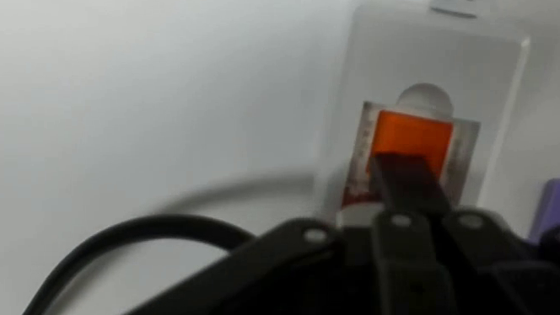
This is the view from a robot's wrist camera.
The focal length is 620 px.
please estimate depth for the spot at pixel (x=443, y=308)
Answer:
4 in.
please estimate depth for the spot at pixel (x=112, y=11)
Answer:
8 in.
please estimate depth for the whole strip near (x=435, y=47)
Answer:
7 in.
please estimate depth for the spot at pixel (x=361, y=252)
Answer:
5 in.
